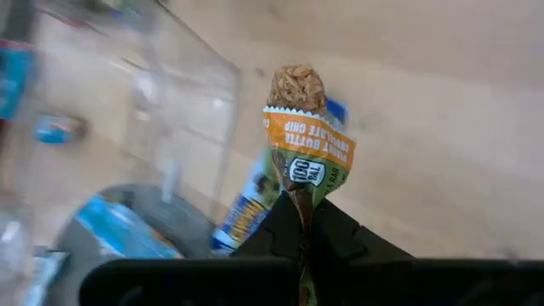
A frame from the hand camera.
Compute the depth of the point seen at (305, 148) in camera coordinates. (in cm) Reply in plain English.
Close to 8.4 cm.

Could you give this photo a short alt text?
A black gripper holds a snack bar in a green and orange wrapper above a pale surface.

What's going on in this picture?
A black gripper is holding up a snack bar in a green and orange wrapper, with blue packages, a clear plastic container and a round grey object blurred on a pale surface behind it.

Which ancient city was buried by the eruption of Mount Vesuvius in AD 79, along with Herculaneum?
Pompeii

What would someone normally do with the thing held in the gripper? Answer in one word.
Eat

